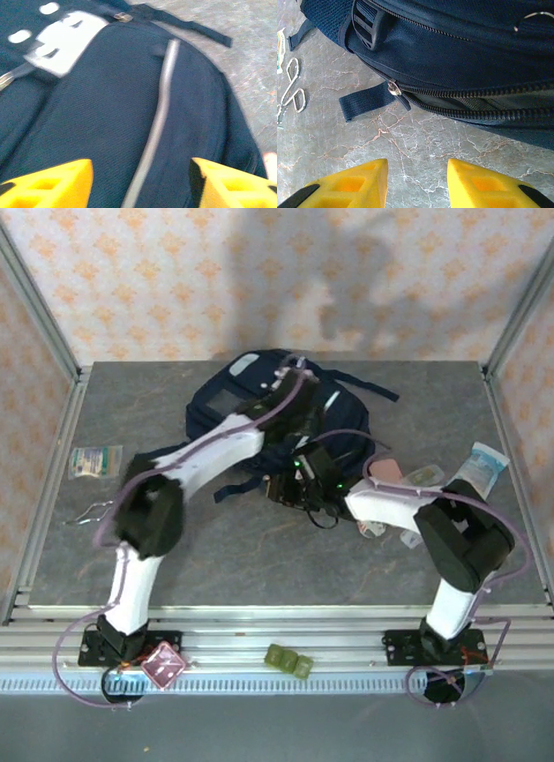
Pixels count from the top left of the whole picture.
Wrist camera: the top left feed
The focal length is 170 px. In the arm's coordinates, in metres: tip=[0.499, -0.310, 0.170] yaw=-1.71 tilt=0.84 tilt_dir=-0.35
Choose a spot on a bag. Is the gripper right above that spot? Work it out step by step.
Bag: pixel (99, 112)
Spot straight below the gripper: (120, 168)
Offset right in the image ≈ -0.025 m
Offset up in the image ≈ 0.056 m
Image right, in the arm's axes = (cos(yaw), sin(yaw)) = (cos(-1.71), sin(-1.71)) = (-0.139, -0.990)
Image up, in the arm's axes = (-sin(yaw), cos(yaw)) = (0.990, -0.139)
Move = offset right × image right + offset up × image up = -0.025 × (-0.139, -0.990) + 0.056 × (0.990, -0.139) = (0.059, 0.017) m
New position = tip + move = (0.499, -0.310) + (0.059, 0.017) = (0.558, -0.293) m
Distance to move = √(0.059² + 0.017²) = 0.061 m
Lined up (within 0.02 m)? 0.061 ≥ 0.02, so no
